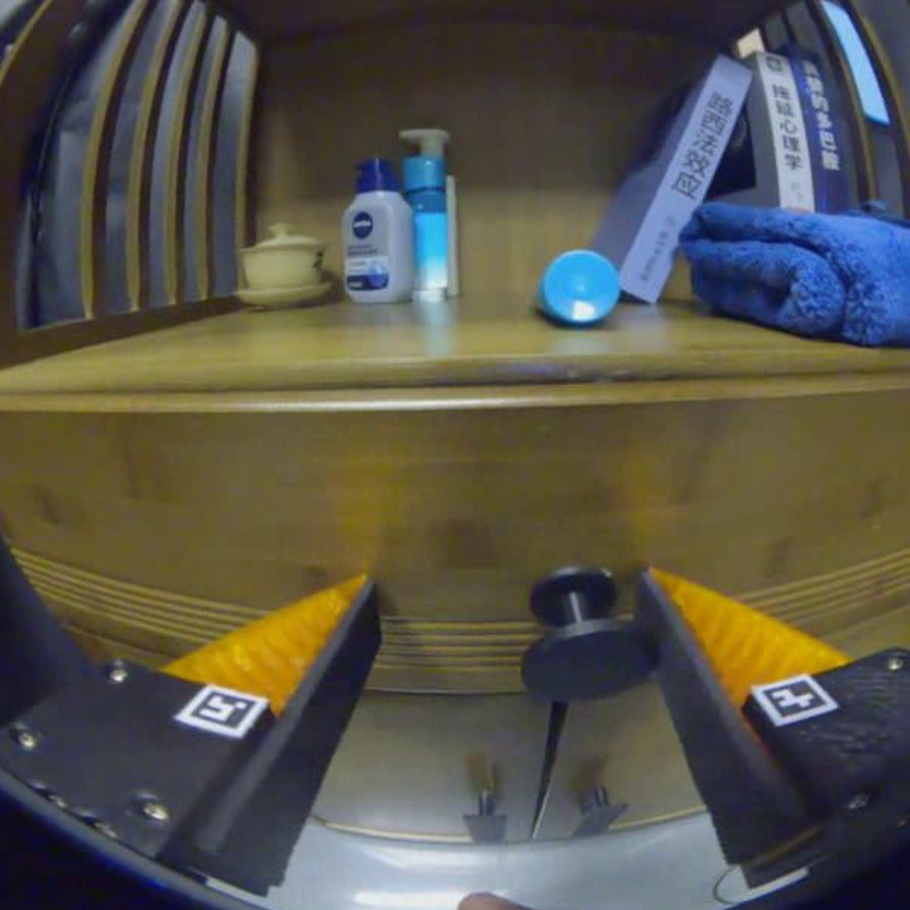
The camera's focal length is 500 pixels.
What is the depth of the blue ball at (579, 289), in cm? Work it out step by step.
True span: about 3.4 cm
Edges: (537, 289), (620, 289)
Apparent span = 620 - 537 = 83 px
Distance = focal length * true span / apparent span = 500 * 3.4 / 83 = 20.5 cm
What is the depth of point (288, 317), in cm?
30.1
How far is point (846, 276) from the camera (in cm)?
14.7
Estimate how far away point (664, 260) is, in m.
0.317
